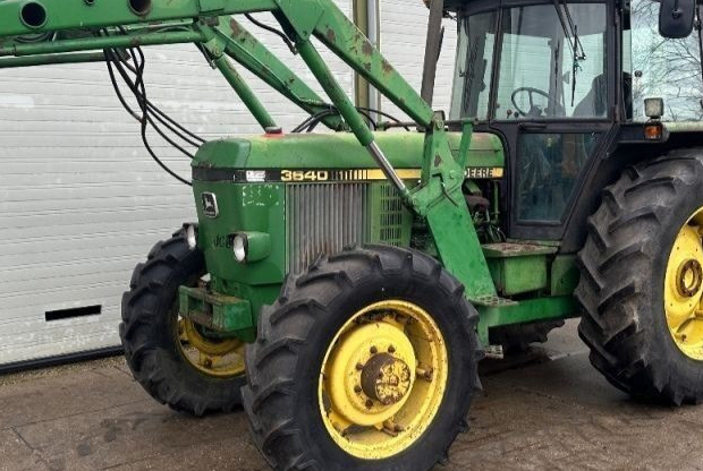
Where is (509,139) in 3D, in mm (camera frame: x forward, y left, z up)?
(4626, -881, 534)

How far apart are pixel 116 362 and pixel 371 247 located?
3.10 metres

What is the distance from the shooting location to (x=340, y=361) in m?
3.45

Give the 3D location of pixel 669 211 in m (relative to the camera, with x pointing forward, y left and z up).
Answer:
(4.26, -1.62, 0.13)

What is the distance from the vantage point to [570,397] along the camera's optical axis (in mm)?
4831

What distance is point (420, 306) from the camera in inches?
140

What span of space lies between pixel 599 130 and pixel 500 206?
2.20ft

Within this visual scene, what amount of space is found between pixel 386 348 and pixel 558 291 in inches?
56.3

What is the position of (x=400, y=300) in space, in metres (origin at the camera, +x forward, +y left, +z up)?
(3.50, -0.21, -0.27)

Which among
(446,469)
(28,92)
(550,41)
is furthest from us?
(28,92)

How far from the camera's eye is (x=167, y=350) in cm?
445

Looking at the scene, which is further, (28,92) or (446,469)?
(28,92)

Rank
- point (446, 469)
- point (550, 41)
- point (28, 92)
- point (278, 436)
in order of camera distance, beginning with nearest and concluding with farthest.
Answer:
point (278, 436) < point (446, 469) < point (550, 41) < point (28, 92)

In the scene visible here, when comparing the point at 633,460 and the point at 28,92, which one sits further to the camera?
the point at 28,92

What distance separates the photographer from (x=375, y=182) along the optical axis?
13.4 ft

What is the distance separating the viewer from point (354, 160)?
4021 mm

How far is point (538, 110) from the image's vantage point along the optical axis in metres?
4.59

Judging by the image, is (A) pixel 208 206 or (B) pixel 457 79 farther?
(B) pixel 457 79

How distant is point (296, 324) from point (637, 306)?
1885 millimetres

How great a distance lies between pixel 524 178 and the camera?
4.61m

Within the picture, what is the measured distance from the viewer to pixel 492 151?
4.56 meters

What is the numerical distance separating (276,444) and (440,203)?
4.78 feet

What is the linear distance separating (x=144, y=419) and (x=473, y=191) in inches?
86.3
